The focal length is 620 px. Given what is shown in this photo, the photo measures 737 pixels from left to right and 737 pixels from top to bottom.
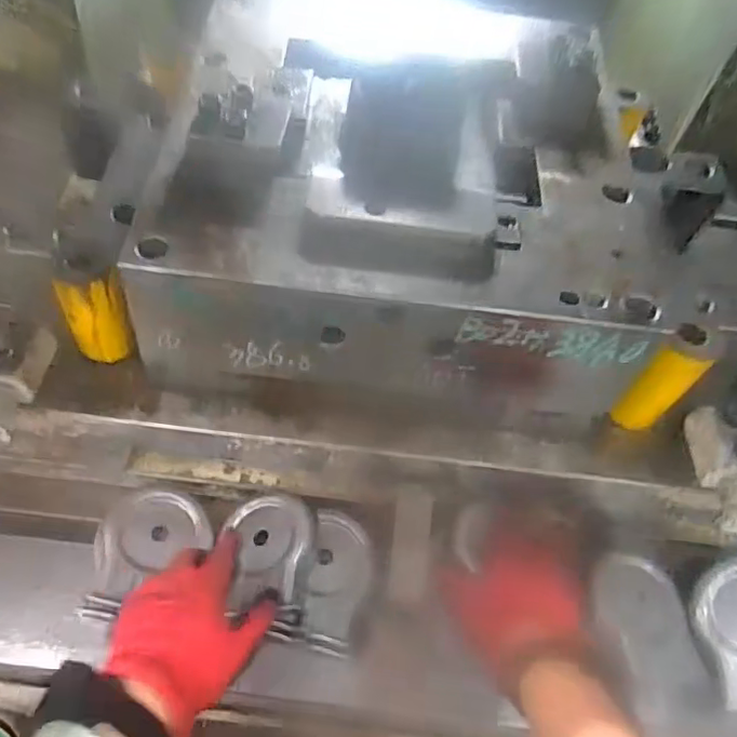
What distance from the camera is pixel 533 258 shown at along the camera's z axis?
483 millimetres

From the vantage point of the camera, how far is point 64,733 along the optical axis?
0.313 m

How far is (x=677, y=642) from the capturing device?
0.579 metres

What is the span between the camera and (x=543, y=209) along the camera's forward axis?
1.709 feet

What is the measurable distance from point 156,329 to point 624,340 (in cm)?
34.6

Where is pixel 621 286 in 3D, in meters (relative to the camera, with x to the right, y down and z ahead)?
(0.179, -0.056, 0.483)

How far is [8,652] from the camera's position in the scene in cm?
52.0

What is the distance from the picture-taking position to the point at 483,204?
50.1cm

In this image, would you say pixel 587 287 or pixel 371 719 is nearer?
pixel 587 287

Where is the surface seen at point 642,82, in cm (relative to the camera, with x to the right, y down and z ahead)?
(46.6, -48.7, 121.6)

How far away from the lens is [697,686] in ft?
1.840

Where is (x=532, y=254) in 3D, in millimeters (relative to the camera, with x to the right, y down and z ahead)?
(117, -81, 487)

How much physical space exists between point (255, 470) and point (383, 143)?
312 millimetres

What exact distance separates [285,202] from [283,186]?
0.053 ft

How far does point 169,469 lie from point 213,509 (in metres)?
0.060

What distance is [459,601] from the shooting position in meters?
0.610

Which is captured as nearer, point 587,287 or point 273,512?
point 587,287

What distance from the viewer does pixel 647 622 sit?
583 mm

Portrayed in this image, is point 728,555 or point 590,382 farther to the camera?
point 728,555

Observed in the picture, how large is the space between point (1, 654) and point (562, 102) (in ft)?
2.289

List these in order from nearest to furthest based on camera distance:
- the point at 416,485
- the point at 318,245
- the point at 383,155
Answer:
the point at 318,245 → the point at 383,155 → the point at 416,485

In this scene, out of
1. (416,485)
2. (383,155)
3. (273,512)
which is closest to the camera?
(383,155)

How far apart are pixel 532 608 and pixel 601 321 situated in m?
0.296
